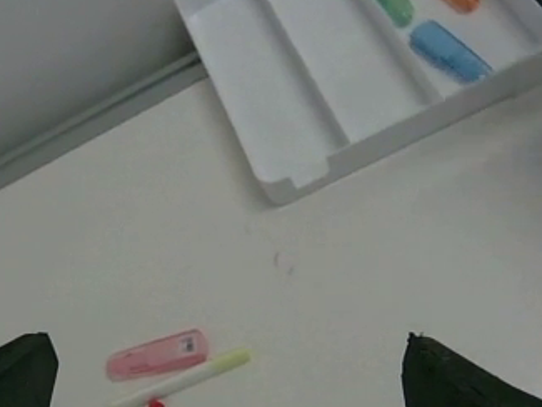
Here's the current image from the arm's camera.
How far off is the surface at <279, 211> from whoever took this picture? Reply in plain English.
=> It's 0.558 m away.
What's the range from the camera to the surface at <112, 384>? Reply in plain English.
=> The camera is 0.517 m from the surface at <112, 384>.
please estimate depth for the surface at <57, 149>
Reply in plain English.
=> It's roughly 0.677 m from the lens.
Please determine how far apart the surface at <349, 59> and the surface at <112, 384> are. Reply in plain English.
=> Straight line: 0.355 m.
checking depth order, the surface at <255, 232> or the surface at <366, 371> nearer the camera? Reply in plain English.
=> The surface at <366, 371>, by the look of it.
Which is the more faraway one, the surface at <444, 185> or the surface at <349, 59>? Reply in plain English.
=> the surface at <349, 59>
